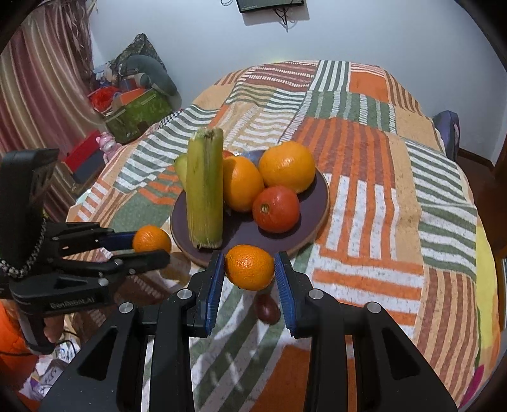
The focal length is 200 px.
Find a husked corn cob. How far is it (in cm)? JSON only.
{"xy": [205, 162], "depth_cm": 16.0}
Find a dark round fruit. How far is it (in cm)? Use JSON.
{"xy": [268, 313], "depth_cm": 13.7}
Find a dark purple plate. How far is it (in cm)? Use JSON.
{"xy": [240, 228], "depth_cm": 21.7}
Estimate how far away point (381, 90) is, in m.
0.36
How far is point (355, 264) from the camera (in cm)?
15.7
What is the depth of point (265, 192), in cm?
18.7
